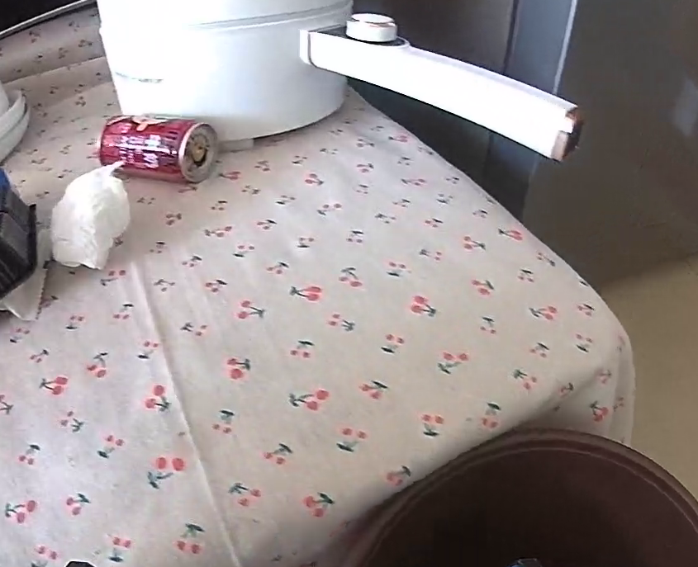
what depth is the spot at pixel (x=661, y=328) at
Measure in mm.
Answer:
708 mm.
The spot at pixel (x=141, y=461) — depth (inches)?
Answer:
8 in.
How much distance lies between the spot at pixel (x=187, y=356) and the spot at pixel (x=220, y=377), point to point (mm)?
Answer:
24 mm.
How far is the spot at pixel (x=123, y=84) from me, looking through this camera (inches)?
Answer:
15 in.
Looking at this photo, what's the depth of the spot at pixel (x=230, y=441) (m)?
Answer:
0.22 m.
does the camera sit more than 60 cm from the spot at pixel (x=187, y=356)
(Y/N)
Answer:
N.
